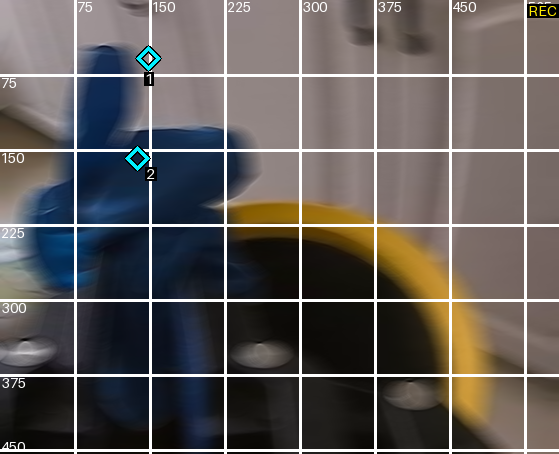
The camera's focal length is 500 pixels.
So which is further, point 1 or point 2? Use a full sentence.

Of point 1 and point 2, the one with the larger depth is point 1.

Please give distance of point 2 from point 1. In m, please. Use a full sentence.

From point 2 to point 1 it is 0.764 meters.

